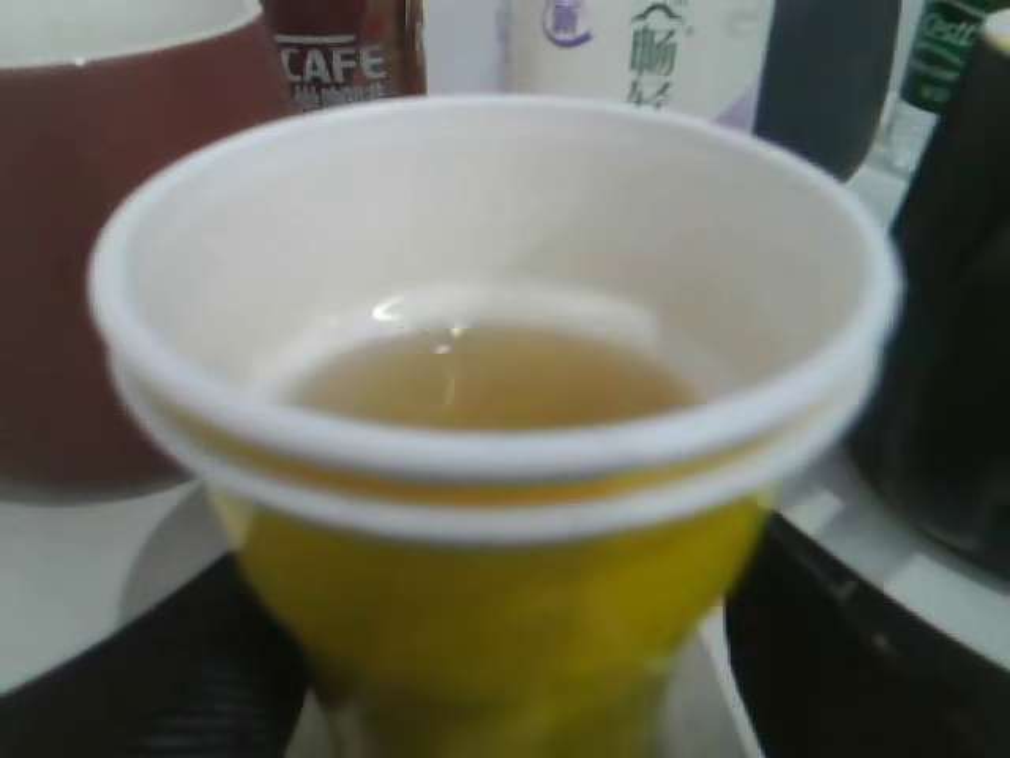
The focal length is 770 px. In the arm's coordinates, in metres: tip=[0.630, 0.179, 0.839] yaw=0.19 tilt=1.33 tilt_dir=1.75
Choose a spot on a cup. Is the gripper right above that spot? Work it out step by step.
Cup: at (685, 229)
Where the gripper would land: (517, 639)
Offset right in the picture ≈ 0.017 m
Offset up in the picture ≈ 0.011 m
Picture right, in the arm's axes = (cos(yaw), sin(yaw)) = (cos(0.19), sin(0.19)) = (0.982, 0.189)
Picture up, in the arm's axes = (-sin(yaw), cos(yaw)) = (-0.189, 0.982)
Move = offset right × picture right + offset up × picture up = 0.017 × (0.982, 0.189) + 0.011 × (-0.189, 0.982) = (0.015, 0.014) m
New position = tip + move = (0.630, 0.179) + (0.015, 0.014) = (0.645, 0.193) m
Distance to move = √(0.015² + 0.014²) = 0.021 m
Lined up (within 0.02 m)? 0.021 ≥ 0.02, so no
